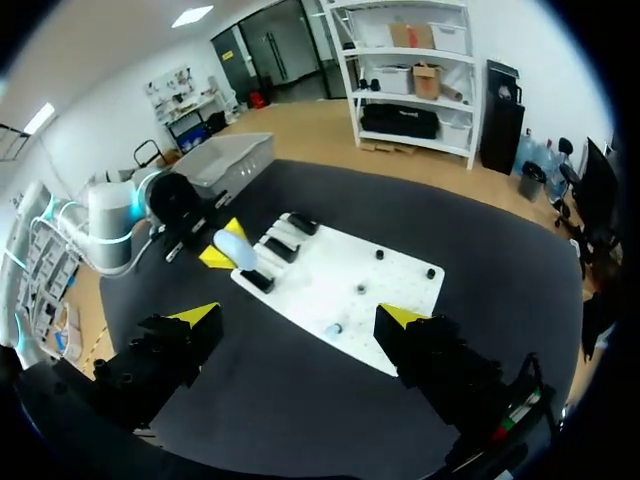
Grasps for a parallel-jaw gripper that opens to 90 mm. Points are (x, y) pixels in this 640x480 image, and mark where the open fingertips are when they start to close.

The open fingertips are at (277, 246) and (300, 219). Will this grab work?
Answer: No

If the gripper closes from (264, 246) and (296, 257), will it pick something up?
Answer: No

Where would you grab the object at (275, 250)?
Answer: [[277, 265], [292, 245]]

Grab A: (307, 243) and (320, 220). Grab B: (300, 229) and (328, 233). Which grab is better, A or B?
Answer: A

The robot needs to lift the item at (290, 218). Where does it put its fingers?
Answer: [[297, 236], [312, 218]]

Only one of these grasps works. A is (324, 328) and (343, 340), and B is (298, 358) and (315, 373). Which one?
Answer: A

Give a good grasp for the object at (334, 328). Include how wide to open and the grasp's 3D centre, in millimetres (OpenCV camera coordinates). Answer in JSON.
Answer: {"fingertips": [[326, 324], [344, 341]], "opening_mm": 32, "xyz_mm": [35, 120, 234]}

